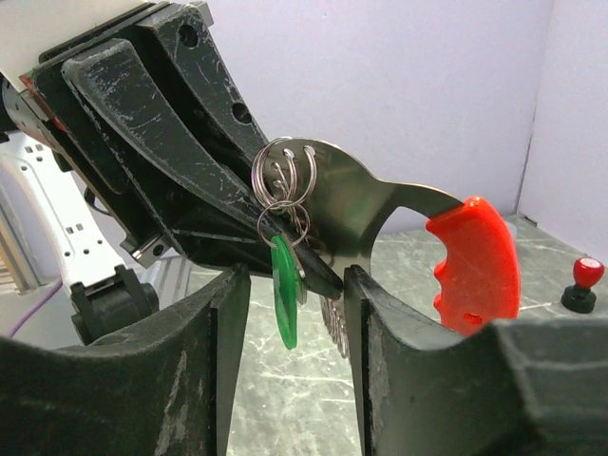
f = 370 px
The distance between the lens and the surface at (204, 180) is 14 cm.
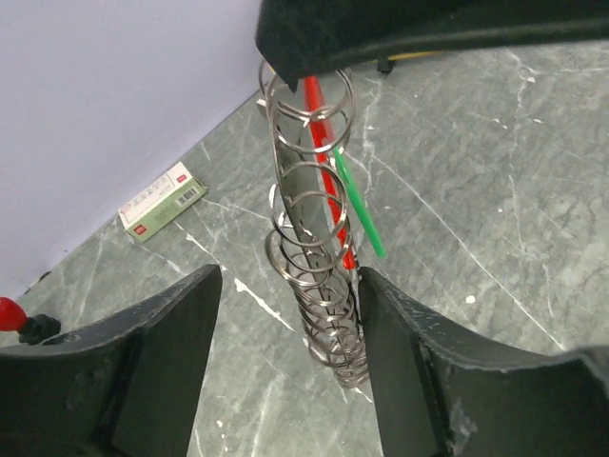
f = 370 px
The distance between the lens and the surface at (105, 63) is 51 cm.
